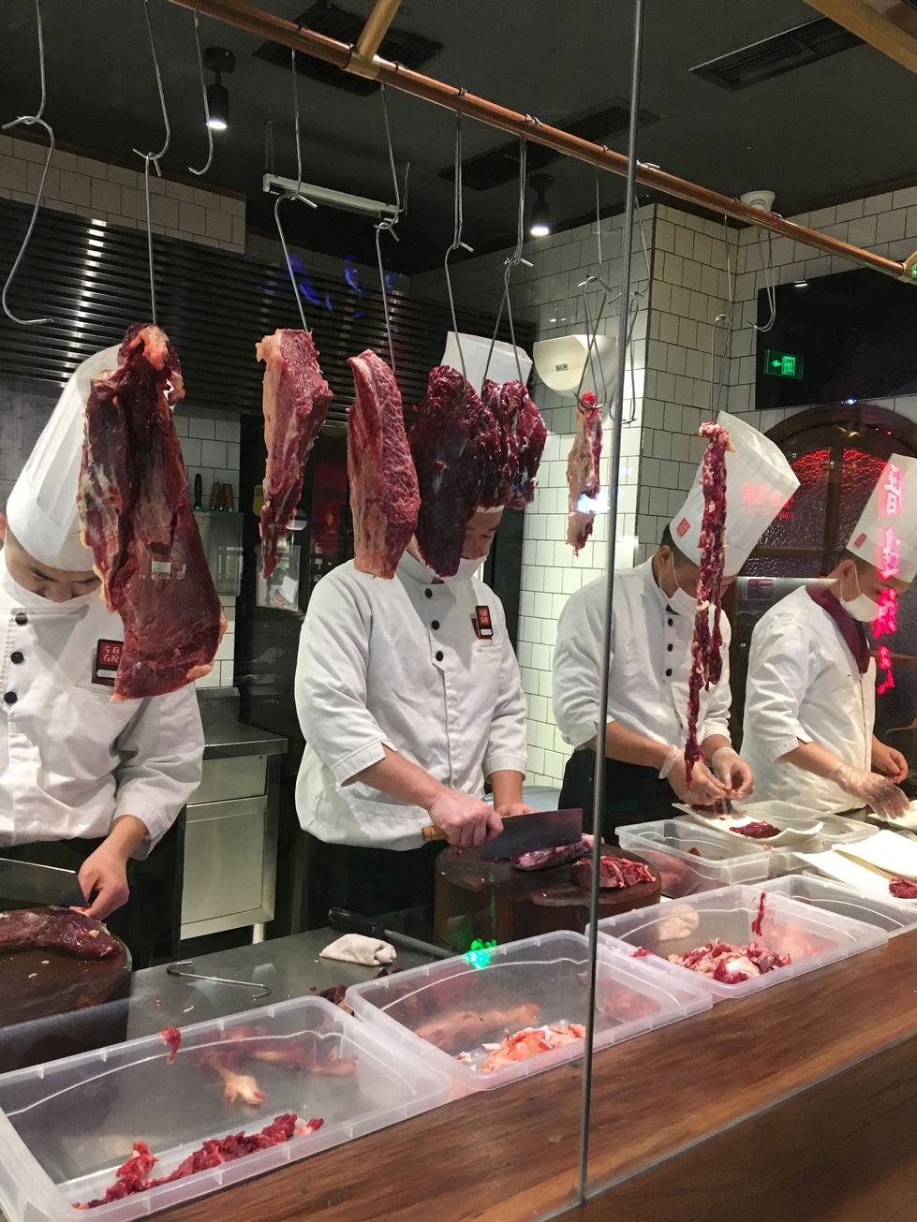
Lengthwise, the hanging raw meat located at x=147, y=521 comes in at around 0.54 meters.
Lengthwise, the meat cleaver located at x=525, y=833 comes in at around 0.28 meters.
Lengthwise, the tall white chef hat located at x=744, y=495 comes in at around 0.29 meters.
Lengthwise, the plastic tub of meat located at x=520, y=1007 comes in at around 0.56 meters.
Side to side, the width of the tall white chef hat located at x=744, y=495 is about 0.18 meters.
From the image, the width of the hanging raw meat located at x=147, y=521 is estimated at 0.16 meters.
